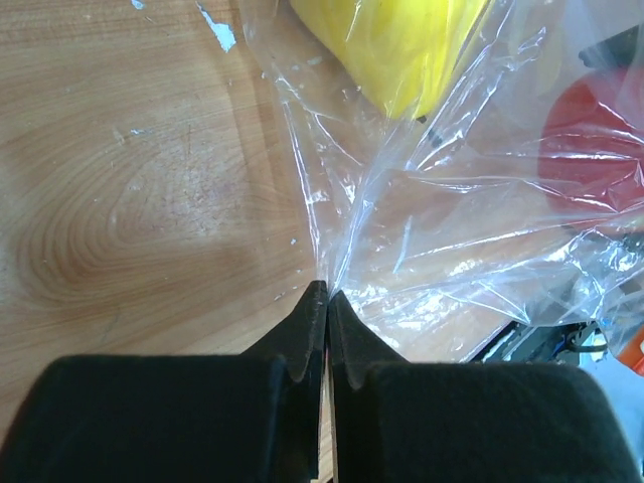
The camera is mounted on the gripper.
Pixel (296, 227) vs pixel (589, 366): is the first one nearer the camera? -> yes
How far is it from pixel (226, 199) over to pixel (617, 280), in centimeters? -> 40.7 centimetres
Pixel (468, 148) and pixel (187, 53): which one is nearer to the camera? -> pixel (187, 53)
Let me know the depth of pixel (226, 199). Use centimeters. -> 15.5 centimetres
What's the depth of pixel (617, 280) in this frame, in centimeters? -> 38.9 centimetres
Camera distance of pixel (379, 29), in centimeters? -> 15.7 centimetres
